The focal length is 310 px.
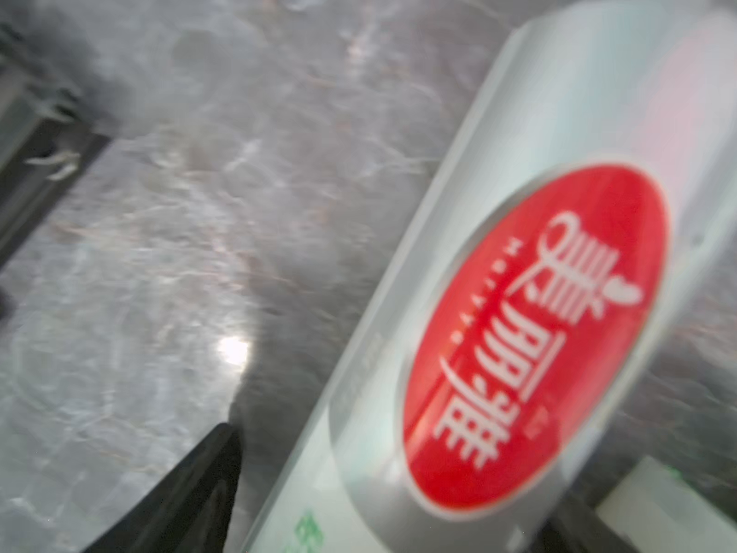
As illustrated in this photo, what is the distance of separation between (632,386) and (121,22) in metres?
0.18

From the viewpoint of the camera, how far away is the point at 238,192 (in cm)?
8.7

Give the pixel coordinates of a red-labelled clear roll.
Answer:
[530,336]

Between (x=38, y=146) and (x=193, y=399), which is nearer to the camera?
(x=38, y=146)

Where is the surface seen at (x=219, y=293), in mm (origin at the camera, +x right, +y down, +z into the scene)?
(-45, 5, 90)

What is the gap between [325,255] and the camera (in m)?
0.09

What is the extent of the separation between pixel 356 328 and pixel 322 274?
0.02 meters

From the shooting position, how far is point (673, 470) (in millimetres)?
107

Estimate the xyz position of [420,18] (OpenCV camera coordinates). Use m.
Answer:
(0.014, -0.065, 0.082)

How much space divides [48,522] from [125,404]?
1.93 inches

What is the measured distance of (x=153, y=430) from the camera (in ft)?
0.31

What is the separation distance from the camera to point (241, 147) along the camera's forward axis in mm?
85

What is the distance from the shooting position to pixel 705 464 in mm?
107

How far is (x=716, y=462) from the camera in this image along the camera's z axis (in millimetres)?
107

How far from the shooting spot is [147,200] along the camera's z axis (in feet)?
0.28

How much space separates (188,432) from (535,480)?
96mm

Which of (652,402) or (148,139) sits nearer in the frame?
(148,139)
